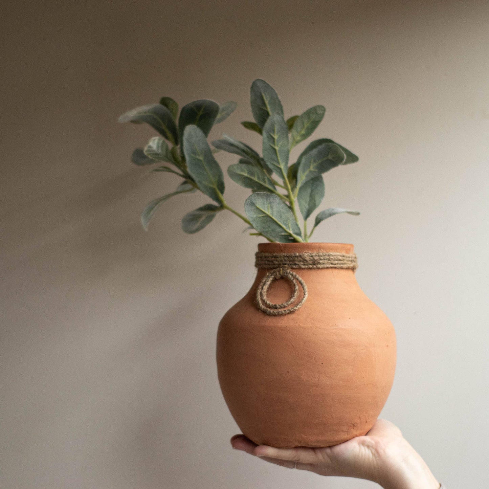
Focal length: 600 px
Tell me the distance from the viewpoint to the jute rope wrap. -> 59.3 cm
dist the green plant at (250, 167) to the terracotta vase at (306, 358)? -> 20.8 cm
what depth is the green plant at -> 63.0 cm
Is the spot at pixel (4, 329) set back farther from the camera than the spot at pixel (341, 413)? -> yes
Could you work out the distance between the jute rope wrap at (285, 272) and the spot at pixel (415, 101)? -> 35.2 cm
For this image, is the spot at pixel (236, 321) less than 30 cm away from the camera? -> no
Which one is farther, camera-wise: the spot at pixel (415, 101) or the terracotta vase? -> the spot at pixel (415, 101)
